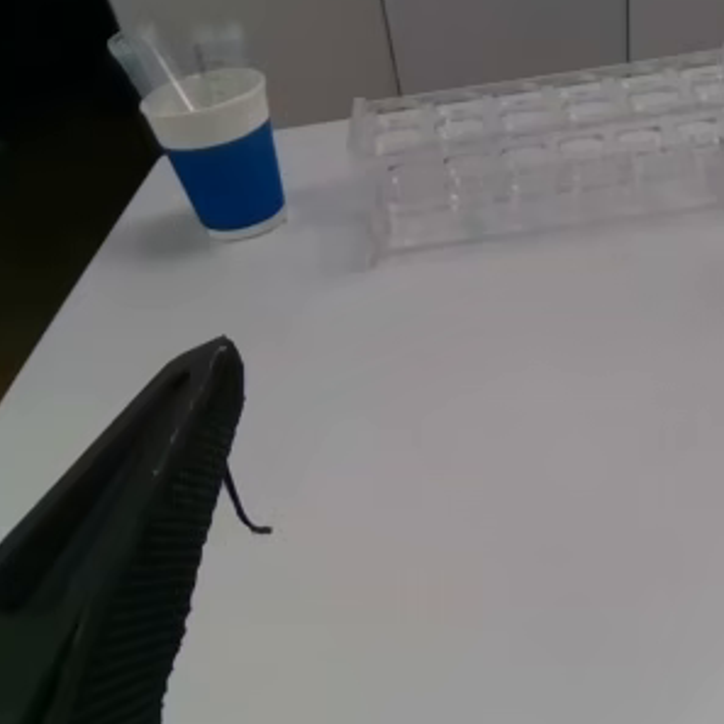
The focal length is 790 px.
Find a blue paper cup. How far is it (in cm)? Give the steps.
Position in the image: (215, 135)
Opposite edges: (199, 77), (239, 238)
Span in pixels = sqrt((239 - 199)^2 + (238 - 77)^2) = 166 px
Real span: about 10.1 cm
Distance = focal length * real span / span in pixels = 790 * 10.1 / 166 = 48.1 cm
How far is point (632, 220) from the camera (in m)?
0.473
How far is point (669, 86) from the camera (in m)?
0.479
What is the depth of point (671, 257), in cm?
44.0
